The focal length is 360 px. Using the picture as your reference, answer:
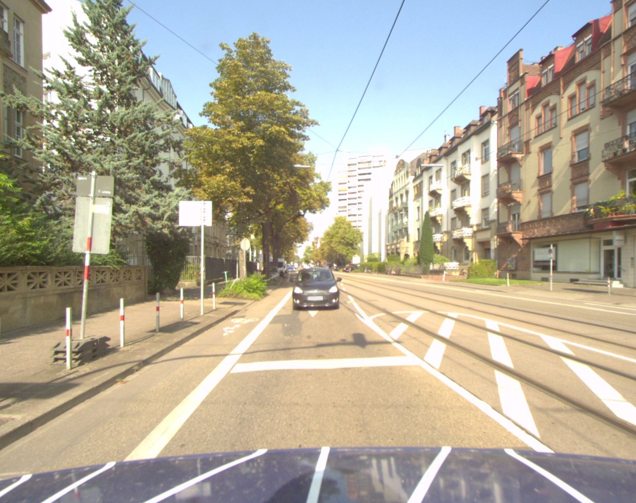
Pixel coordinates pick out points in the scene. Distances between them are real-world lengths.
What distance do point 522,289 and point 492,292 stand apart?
2.51 m

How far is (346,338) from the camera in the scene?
26.0ft

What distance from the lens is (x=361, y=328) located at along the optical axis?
9.09 m

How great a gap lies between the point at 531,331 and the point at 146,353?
843 cm

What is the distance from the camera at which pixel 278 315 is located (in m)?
12.3

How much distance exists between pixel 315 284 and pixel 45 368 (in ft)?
27.6

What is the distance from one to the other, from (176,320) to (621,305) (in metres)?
17.6

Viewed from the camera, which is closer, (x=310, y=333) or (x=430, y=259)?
(x=310, y=333)

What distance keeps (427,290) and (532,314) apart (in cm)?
1113

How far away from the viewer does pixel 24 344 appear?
23.7 ft

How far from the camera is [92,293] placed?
10.8m

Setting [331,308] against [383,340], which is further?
[331,308]

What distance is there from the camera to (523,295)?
65.6 feet

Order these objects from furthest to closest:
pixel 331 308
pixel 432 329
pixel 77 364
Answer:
1. pixel 331 308
2. pixel 432 329
3. pixel 77 364

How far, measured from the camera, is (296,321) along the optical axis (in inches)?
419

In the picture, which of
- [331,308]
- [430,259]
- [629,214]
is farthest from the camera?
[430,259]

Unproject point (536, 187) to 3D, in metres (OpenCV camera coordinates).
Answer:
(18.03, -5.26, 29.32)

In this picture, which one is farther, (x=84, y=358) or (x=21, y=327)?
(x=21, y=327)

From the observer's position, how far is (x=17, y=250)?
8416mm

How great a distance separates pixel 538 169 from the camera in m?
29.1

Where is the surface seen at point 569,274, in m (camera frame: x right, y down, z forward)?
(18.24, 1.67, 25.40)

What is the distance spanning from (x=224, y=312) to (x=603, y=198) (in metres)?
24.7

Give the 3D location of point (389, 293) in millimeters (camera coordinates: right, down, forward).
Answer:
(3885, 2286, 19072)
